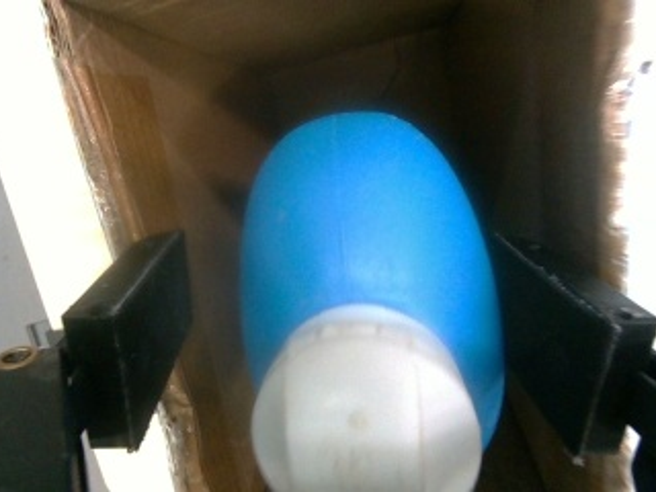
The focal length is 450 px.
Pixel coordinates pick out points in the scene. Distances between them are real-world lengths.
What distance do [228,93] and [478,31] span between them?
0.091 meters

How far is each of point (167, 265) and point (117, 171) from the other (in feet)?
0.088

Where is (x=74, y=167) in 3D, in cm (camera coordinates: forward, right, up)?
(27.9, -16.7, 5.2)

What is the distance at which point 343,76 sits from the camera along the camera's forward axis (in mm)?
227

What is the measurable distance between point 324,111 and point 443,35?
0.066 m

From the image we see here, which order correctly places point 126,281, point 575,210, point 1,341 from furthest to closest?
1. point 1,341
2. point 575,210
3. point 126,281

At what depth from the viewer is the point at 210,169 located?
5.60 inches

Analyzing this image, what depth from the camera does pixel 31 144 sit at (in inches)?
11.09

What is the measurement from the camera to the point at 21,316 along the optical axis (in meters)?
1.105

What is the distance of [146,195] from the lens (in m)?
0.104

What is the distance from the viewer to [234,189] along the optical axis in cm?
16.0

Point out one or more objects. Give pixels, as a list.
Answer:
- blue bottle (367, 308)

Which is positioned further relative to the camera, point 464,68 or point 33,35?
point 33,35

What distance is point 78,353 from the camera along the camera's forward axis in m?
0.065

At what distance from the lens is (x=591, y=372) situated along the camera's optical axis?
0.236ft

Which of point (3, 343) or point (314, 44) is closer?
point (314, 44)

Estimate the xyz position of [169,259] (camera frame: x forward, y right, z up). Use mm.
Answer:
(83, -31, -3)
